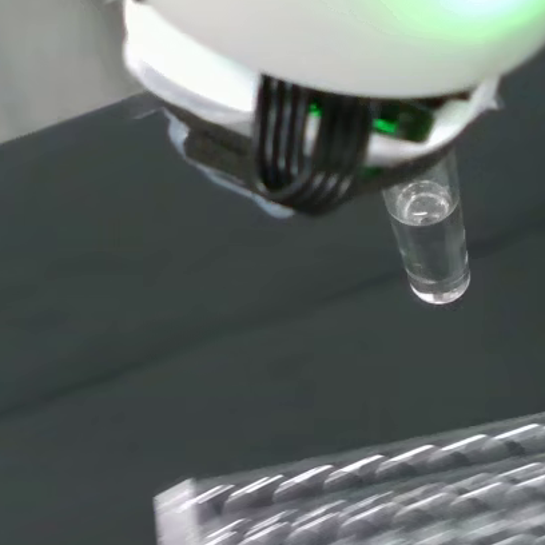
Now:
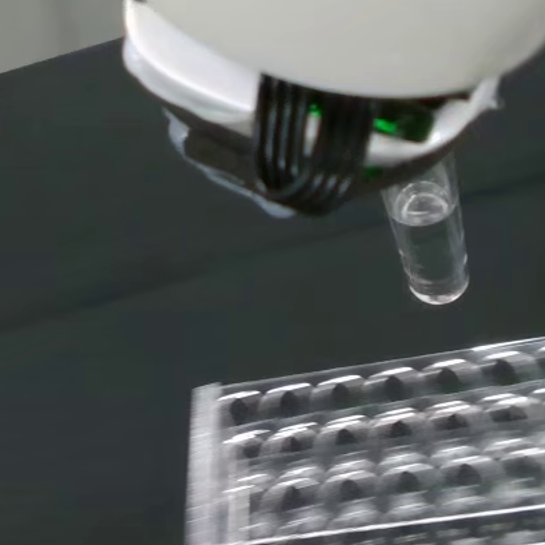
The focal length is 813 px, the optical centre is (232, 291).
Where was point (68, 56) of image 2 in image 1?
[15, 142]
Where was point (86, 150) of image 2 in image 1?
[35, 238]
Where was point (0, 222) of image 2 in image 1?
out of view
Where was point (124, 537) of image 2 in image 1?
out of view
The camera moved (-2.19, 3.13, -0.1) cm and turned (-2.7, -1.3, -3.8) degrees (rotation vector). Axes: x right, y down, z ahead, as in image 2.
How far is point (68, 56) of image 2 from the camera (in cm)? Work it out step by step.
In image 1: (15, 142)
Lens distortion: small
With the camera's turn undone = (15, 142) rotated by (2.7, 1.3, 3.8) degrees = (44, 89)
Shift in y = 89 - 56 = 33 px
Pixels from centre = 89 - 291 = -202 px
Depth = (focal length * move down - pixels from centre * move ahead) / shift = (813 * 3.13 - (-202) * (-0.1)) / 33 = (2544.69 - 20.2) / 33 = 2524.49 / 33 = 76.5 cm
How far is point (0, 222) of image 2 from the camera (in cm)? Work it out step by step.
In image 1: out of view, so can't triangulate
Depth by eye ~ 62.7 cm
